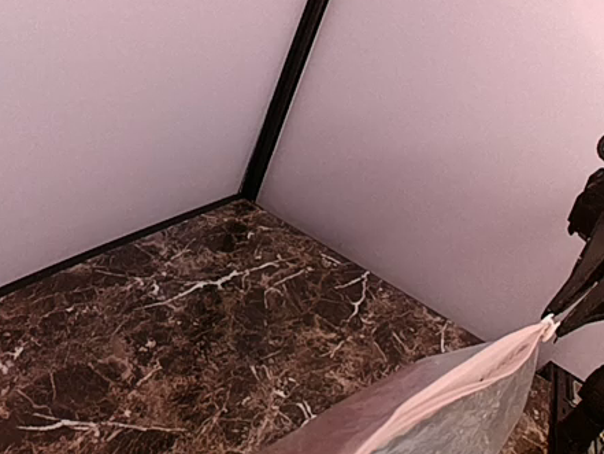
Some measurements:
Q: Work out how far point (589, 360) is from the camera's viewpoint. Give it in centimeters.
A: 78 centimeters
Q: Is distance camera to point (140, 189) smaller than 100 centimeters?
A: yep
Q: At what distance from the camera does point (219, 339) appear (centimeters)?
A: 57 centimeters
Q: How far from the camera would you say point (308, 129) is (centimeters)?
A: 94 centimeters
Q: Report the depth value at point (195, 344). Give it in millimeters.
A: 551 millimeters
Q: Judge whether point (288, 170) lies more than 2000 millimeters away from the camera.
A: nope
